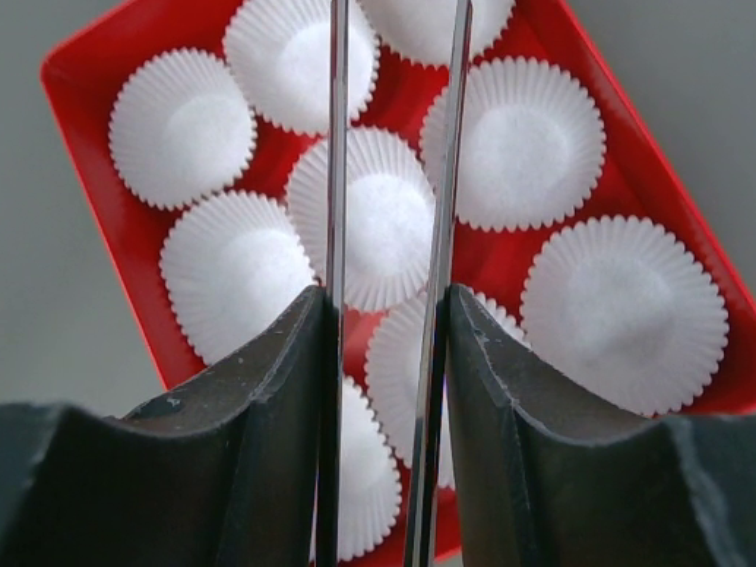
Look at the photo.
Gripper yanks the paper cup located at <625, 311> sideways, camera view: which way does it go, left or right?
left
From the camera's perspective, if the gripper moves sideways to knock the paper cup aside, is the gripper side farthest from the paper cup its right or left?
left
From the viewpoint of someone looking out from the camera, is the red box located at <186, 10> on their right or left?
left
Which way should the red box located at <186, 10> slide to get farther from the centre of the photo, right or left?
left
